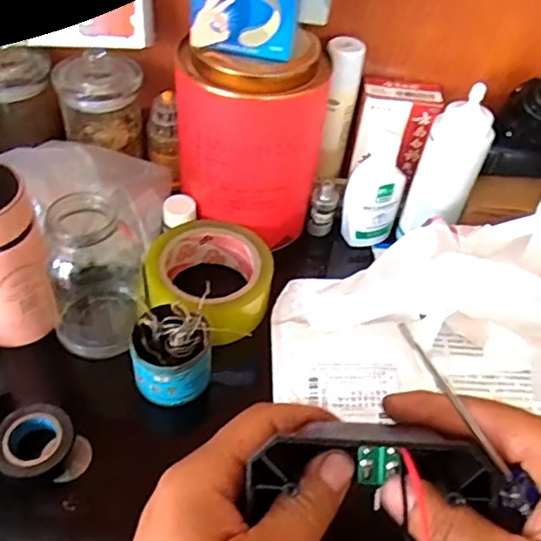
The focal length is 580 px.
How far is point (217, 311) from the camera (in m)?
0.468
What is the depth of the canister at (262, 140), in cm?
50.9
